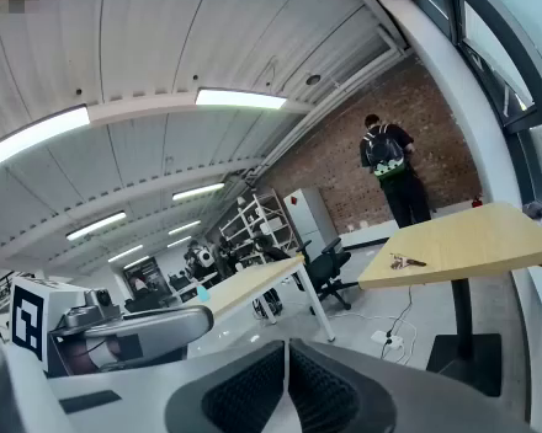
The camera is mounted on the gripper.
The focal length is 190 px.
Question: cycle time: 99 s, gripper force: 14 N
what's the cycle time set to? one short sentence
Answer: The cycle time is 99 s.

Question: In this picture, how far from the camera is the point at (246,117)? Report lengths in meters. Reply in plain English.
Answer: 3.04 meters from the camera.

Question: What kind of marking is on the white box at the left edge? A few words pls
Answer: black and white square fiducial marker

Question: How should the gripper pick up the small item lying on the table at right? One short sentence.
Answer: Come down from above and close the fingers gently so it isn't pushed off the tabletop.

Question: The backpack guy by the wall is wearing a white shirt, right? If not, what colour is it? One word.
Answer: Black

